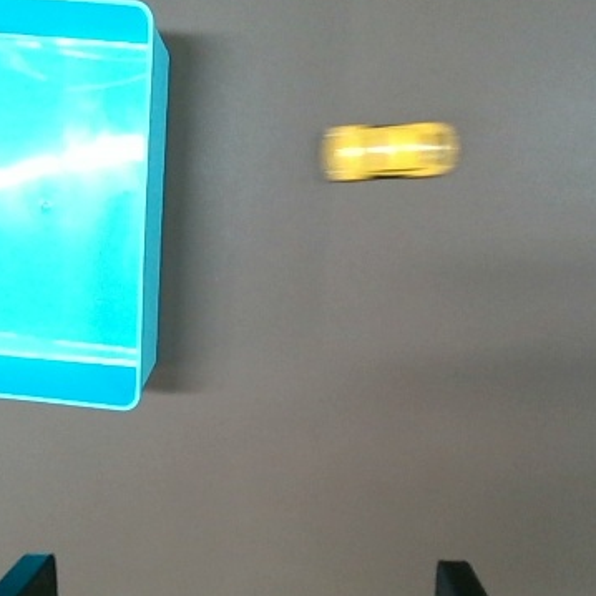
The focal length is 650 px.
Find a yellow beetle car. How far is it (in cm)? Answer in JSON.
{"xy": [412, 148], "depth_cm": 57.0}
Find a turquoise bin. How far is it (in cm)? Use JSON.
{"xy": [7, 110], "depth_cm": 58.8}
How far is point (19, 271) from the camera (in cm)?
62.6
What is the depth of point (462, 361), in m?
0.630
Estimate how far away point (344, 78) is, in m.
0.571
